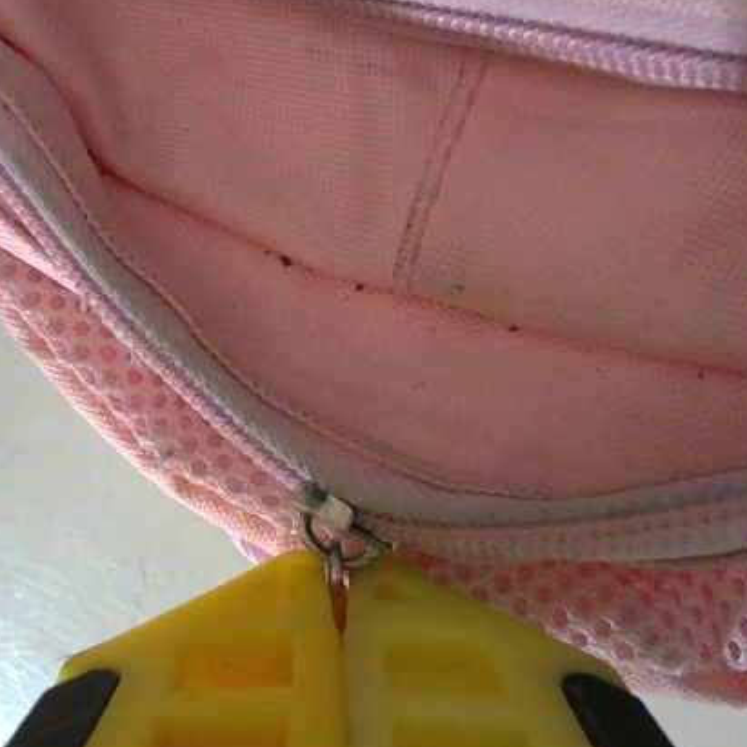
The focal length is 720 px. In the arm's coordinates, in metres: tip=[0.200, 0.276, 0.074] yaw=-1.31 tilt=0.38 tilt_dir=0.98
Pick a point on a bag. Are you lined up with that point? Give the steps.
Bag: at (440, 111)
Where the gripper would land: (412, 445)
Offset right in the image ≈ 0.009 m
Offset up in the image ≈ 0.064 m
Image right, in the arm's axes = (cos(yaw), sin(yaw)) = (cos(-1.31), sin(-1.31)) = (0.258, -0.966)
Image up, in the arm's axes = (-sin(yaw), cos(yaw)) = (0.966, 0.258)
Move = offset right · image right + offset up · image up = 0.009 · (0.258, -0.966) + 0.064 · (0.966, 0.258) = (0.064, 0.008) m
Goal = tip + move = (0.200, 0.276) + (0.064, 0.008) = (0.264, 0.284) m
Length of the move = √(0.064² + 0.008²) = 0.064 m
Lined up (within 0.02 m)? 0.064 ≥ 0.02, so no
